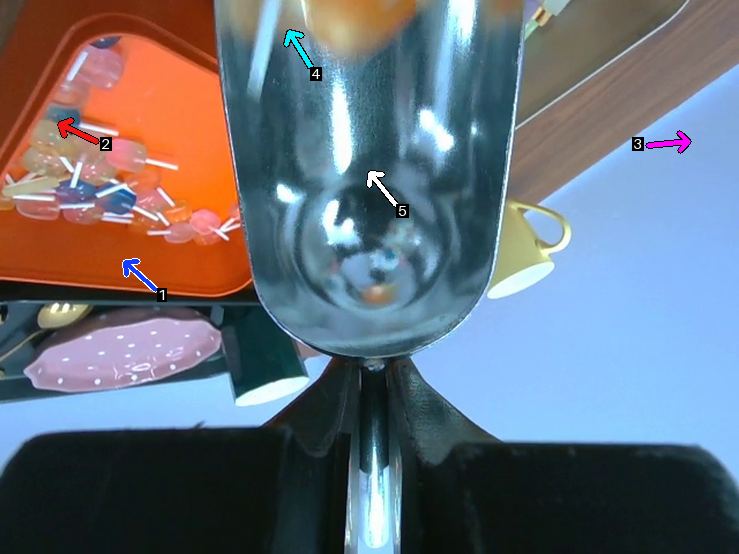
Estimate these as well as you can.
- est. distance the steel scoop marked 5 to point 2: 227 mm.
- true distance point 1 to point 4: 295 mm.
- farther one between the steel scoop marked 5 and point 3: Point 3.
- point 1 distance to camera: 327 mm.
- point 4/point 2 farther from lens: Point 2.
